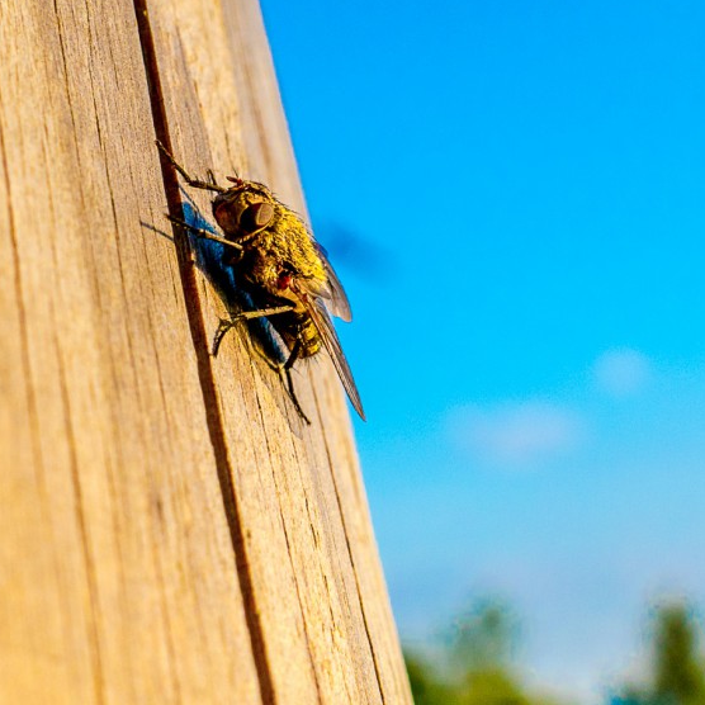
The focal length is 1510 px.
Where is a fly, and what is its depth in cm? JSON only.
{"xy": [277, 275], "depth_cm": 5.6}
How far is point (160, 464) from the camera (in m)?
0.04
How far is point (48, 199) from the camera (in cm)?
4.0
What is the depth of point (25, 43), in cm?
4.2
